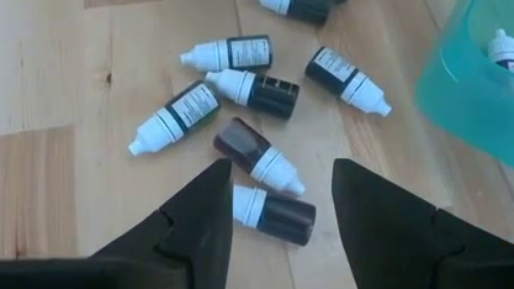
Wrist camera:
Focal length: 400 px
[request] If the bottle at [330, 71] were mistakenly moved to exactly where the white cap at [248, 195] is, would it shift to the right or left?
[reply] Left
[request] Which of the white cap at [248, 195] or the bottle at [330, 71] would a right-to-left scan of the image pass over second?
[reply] The white cap
